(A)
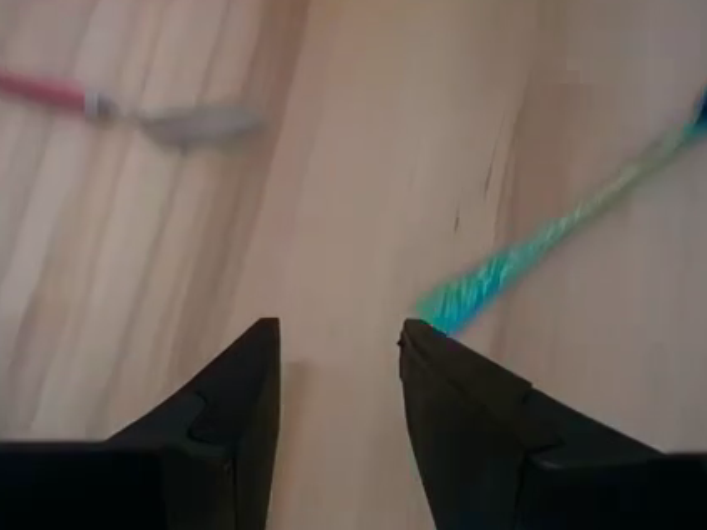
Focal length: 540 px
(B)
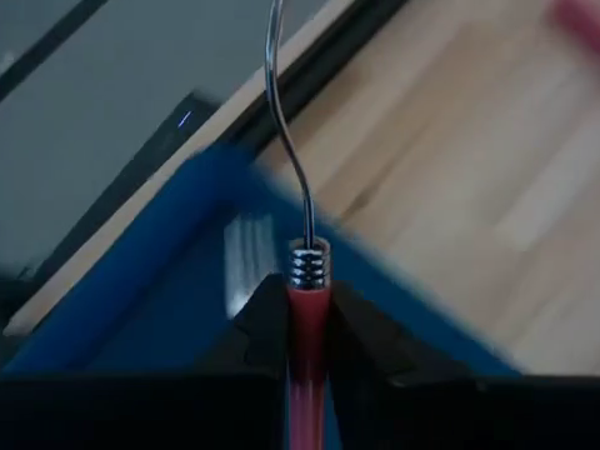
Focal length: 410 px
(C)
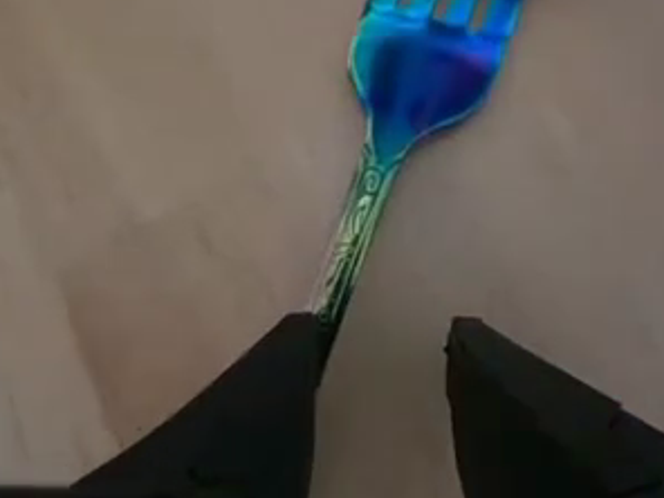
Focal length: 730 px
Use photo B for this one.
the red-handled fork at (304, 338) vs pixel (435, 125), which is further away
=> Pixel (435, 125)
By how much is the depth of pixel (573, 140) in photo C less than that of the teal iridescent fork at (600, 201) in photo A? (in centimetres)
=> 11.5cm
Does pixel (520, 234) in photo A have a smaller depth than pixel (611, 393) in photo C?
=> No
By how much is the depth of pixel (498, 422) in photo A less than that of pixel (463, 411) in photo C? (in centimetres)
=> 2.6cm
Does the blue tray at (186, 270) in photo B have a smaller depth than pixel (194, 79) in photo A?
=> Yes
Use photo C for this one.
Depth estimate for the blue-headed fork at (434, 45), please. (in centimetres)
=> 11.4cm
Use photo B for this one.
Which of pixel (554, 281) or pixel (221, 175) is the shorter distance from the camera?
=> Pixel (221, 175)
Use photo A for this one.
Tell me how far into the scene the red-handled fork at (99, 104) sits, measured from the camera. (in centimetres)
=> 28.7cm
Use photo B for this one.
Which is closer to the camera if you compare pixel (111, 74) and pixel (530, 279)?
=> Pixel (530, 279)
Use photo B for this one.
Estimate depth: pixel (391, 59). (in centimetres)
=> 26.3cm
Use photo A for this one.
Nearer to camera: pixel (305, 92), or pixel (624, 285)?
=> Pixel (624, 285)
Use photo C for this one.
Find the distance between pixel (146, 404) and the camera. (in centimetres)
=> 11.9cm
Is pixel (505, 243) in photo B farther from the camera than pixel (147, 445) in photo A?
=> Yes
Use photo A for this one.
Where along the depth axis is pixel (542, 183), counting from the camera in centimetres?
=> 23.7cm
